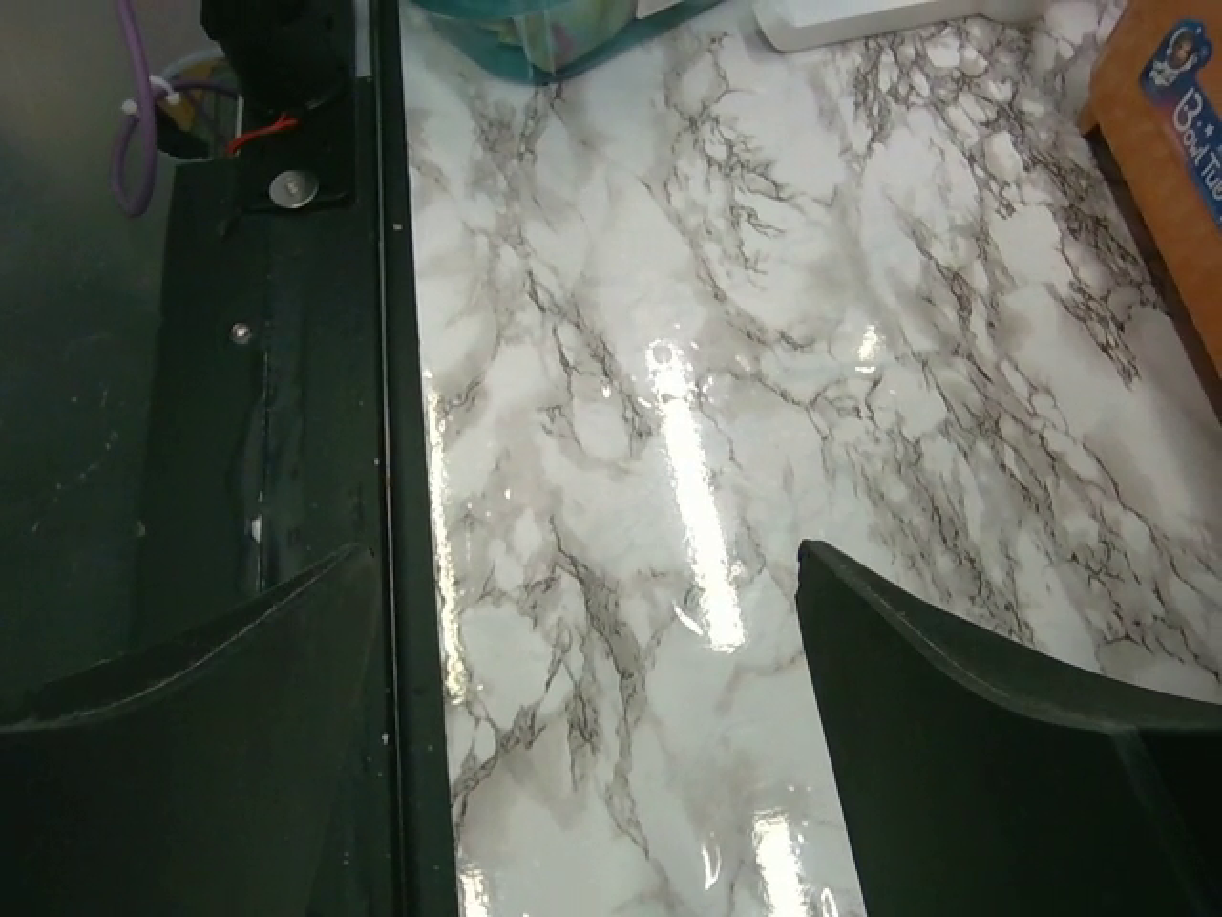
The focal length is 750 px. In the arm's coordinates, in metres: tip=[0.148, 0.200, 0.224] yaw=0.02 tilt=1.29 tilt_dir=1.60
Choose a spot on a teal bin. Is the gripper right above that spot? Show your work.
Teal bin: at (524, 39)
Spot straight below the gripper: (608, 693)
Offset right in the picture ≈ -0.051 m
Offset up in the picture ≈ 0.387 m
Picture right, in the arm's axes = (cos(yaw), sin(yaw)) = (cos(0.02), sin(0.02)) = (1.000, 0.020)
Picture up, in the arm's axes = (-sin(yaw), cos(yaw)) = (-0.020, 1.000)
Move = offset right · picture right + offset up · picture up = -0.051 · (1.000, 0.020) + 0.387 · (-0.020, 1.000) = (-0.059, 0.386) m
Goal = tip + move = (0.148, 0.200) + (-0.059, 0.386) = (0.089, 0.586) m
Length of the move = √((-0.059)² + 0.386²) = 0.390 m
Lined up (within 0.02 m)? 0.390 ≥ 0.02, so no
